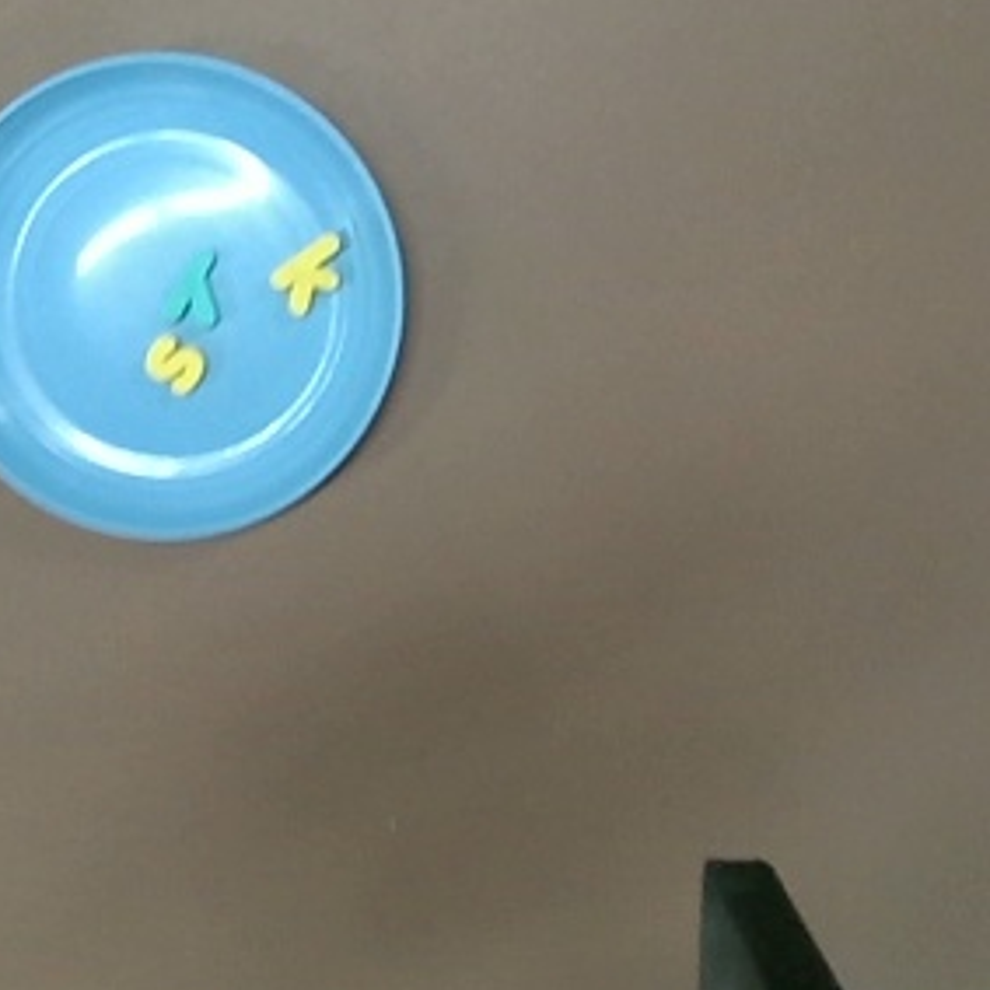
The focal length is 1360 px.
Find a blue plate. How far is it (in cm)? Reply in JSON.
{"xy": [71, 222], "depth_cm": 56.7}
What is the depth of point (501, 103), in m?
0.572
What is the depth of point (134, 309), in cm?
57.0
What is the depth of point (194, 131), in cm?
56.3
